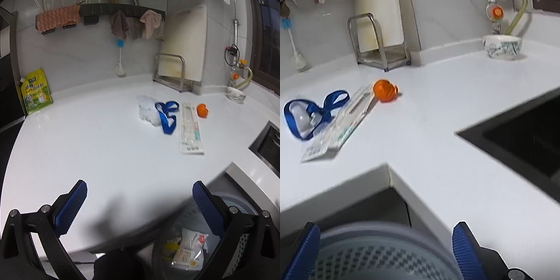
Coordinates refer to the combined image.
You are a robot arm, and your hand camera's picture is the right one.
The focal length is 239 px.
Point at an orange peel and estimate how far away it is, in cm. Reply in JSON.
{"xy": [385, 90], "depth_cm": 40.3}
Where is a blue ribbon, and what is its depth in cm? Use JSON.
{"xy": [307, 117], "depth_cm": 38.5}
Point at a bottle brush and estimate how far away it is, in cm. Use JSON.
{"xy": [298, 55], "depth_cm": 65.9}
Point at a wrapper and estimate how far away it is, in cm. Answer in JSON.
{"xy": [338, 132], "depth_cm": 35.5}
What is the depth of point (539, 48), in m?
0.520
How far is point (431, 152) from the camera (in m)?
0.272
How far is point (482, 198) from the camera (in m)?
0.202
